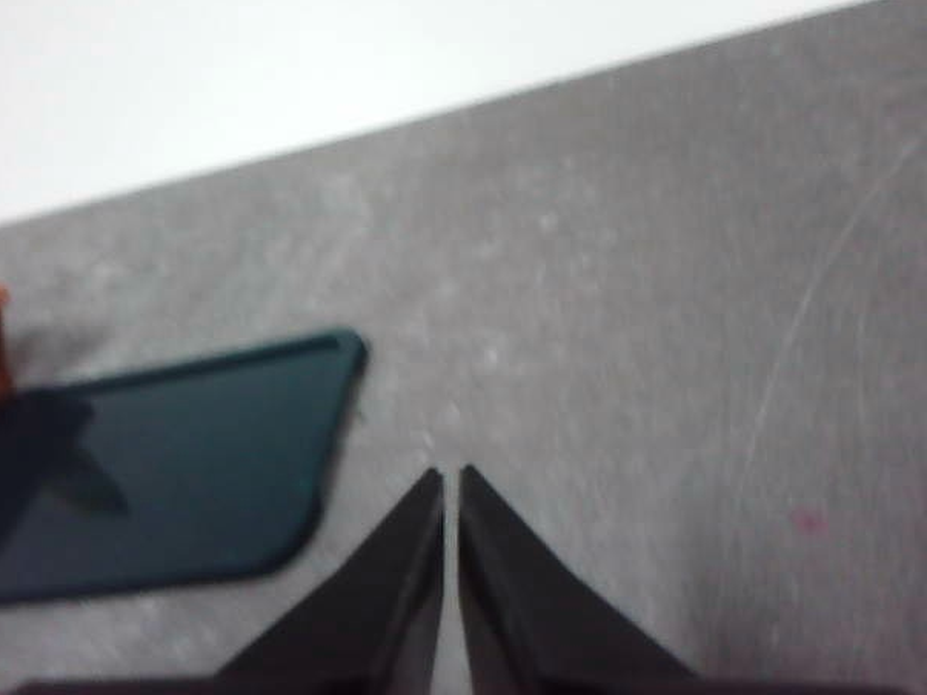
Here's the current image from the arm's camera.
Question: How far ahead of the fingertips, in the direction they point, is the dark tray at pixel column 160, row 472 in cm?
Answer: approx. 20 centimetres

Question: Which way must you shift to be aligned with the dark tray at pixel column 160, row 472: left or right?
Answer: left

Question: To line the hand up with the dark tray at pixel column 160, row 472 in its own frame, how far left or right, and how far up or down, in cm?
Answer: left by 15 centimetres, then down by 13 centimetres

